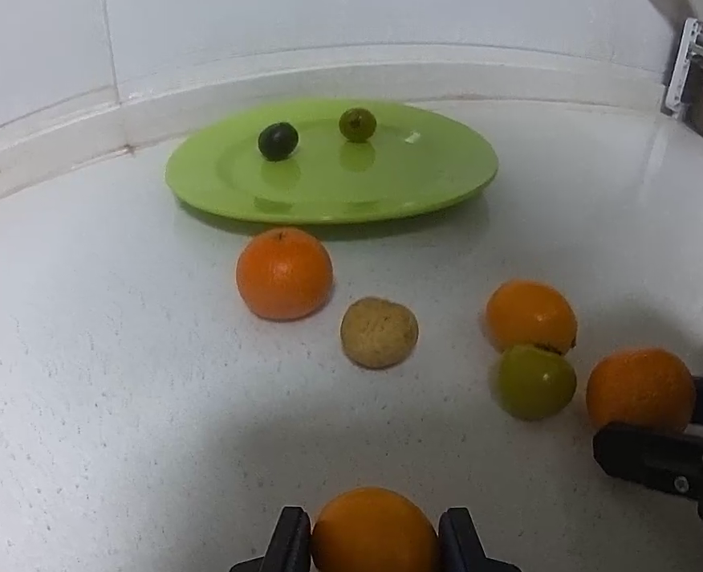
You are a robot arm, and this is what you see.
What's the camera's distance to the small orange near (376, 551) (cm)?
Answer:
approximately 9.3 centimeters
What's the depth of the counter near (58, 414) in this frame (cm)?
Answer:
approximately 17.0 centimeters
Give the depth of the surface at (553, 170) relative to the camera. I need it in cm.
Answer:
approximately 35.8 centimeters
